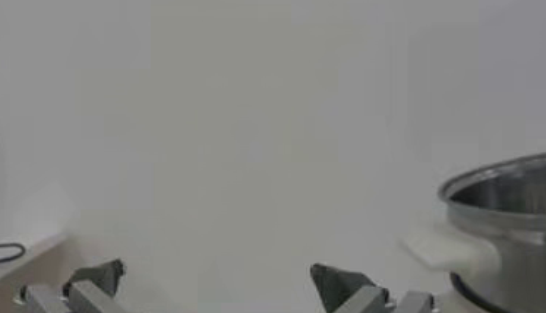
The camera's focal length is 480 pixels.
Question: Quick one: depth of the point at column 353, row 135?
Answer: 676 millimeters

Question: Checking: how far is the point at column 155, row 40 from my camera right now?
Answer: 682 millimeters

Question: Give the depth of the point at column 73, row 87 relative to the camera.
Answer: 692 millimeters

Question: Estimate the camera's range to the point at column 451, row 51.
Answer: 663 millimeters

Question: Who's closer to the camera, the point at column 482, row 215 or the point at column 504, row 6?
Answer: the point at column 482, row 215

